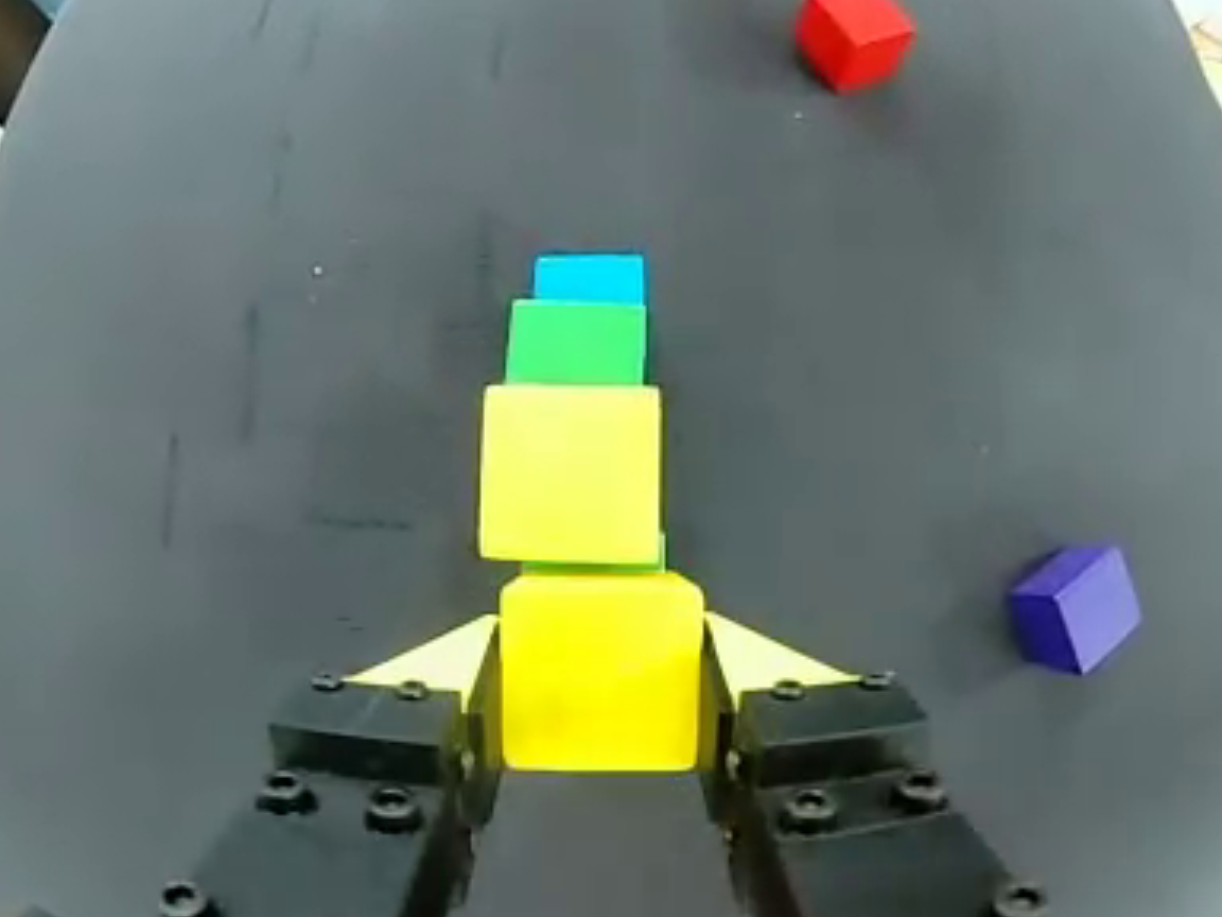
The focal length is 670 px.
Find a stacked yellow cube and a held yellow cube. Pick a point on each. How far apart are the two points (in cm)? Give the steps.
Stacked yellow cube: pixel (574, 476), depth: about 11.4 cm
Held yellow cube: pixel (599, 686), depth: about 9.5 cm
Difference across the image: about 3.0 cm
Depth difference = 11.4 - 9.5 = 1.9 cm
Total distance = sqrt(difference across the image^2 + depth difference^2) = sqrt(3.0^2 + 1.9^2) = 3.6 cm
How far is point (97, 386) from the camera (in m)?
0.214
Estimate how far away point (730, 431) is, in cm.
20.2
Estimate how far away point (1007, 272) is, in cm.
21.0
